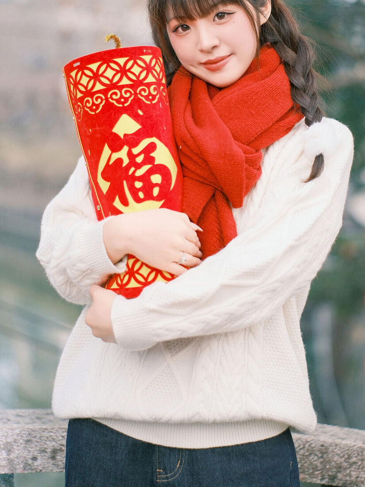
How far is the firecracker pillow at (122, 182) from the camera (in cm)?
210.0
